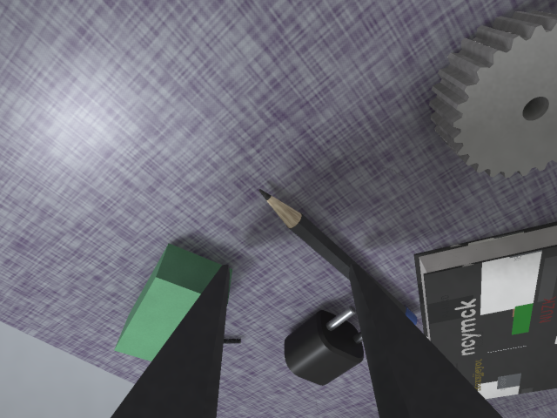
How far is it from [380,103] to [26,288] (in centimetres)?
19.0

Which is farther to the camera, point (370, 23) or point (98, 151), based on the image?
point (98, 151)

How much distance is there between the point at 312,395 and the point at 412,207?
16.5cm

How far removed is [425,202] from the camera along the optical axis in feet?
0.48

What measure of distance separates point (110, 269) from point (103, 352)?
7.4cm

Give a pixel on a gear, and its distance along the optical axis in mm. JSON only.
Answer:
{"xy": [518, 76], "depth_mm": 98}

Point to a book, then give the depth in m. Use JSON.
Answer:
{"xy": [540, 303], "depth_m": 0.165}

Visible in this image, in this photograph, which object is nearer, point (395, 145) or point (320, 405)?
point (395, 145)

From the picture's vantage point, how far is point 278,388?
0.23 meters

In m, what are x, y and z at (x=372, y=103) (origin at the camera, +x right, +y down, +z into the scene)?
(0.033, -0.037, 0.122)

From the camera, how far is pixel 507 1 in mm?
104

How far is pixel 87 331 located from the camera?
196 mm

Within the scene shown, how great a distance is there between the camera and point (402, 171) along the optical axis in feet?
0.45

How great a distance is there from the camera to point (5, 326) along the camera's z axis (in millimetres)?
1356

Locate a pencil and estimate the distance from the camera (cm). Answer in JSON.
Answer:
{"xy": [322, 244], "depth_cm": 14.8}

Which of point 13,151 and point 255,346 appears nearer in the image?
point 13,151

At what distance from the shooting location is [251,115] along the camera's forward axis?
0.406 feet

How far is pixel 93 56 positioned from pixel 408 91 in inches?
4.19

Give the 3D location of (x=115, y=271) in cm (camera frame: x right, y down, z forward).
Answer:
(-8.0, 3.1, 16.8)

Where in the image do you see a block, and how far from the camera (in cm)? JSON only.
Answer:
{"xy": [165, 301], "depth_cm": 15.0}

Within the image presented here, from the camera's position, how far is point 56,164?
134 millimetres

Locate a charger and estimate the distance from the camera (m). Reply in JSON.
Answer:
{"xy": [324, 347], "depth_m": 0.168}
